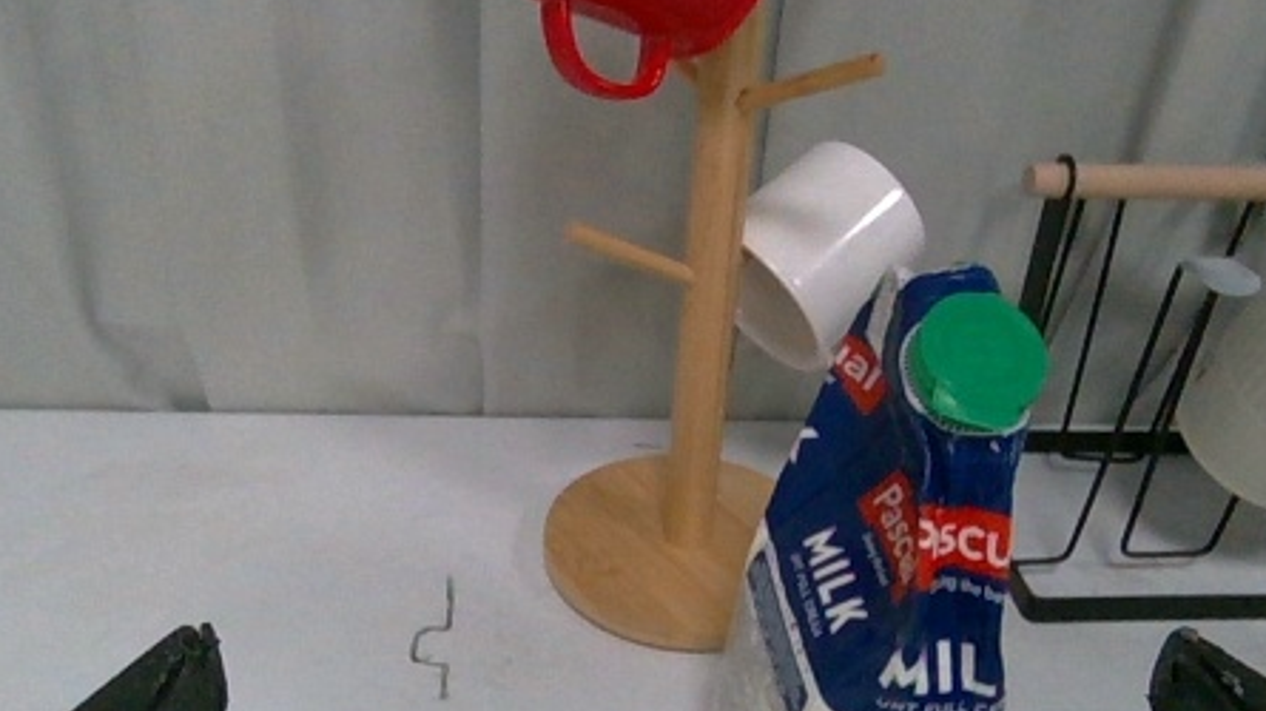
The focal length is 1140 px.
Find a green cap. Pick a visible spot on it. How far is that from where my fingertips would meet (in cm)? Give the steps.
Where the fingertips would meet: at (661, 638), depth ≈ 10.2 cm
Green cap: at (977, 351), depth ≈ 25.3 cm
Forward = object depth − fingertip depth = 25.3 − 10.2 = 15.1 cm
Right of the fingertips ≈ 8.4 cm
Down from the fingertips ≈ -3.2 cm
Total distance = √(forward² + right² + down²) = √(15.1² + 8.4² + (-3.2)²) = 17.6 cm
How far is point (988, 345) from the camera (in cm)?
25.4
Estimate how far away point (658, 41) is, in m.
0.356
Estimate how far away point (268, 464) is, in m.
0.564
